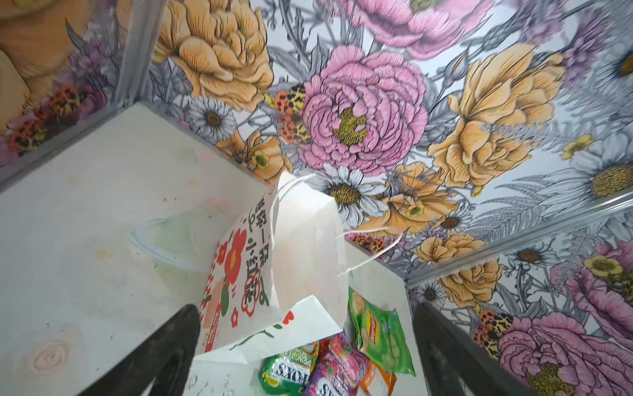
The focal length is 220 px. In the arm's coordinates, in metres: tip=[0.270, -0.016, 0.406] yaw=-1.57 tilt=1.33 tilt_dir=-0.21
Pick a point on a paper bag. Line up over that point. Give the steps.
Paper bag: pixel (271, 314)
Where the gripper would land: below the image
Gap right in the image: about 0.065 m
Gap up in the image: about 0.050 m
Image right, in the arm's axes = (cos(yaw), sin(yaw)) = (cos(-1.57), sin(-1.57)) = (0.001, -1.000)
Image up, in the arm's axes = (-sin(yaw), cos(yaw)) = (1.000, 0.001)
Move = gap right * image right + gap up * image up = 0.065 * (0.001, -1.000) + 0.050 * (1.000, 0.001) = (0.050, -0.065) m
Goal = tip + move = (0.270, -0.016) + (0.050, -0.065) = (0.320, -0.081) m
Distance to move = sqrt(0.050^2 + (-0.065)^2) = 0.082 m
Lined up before moving (within 0.02 m)? 0.082 >= 0.02, so no
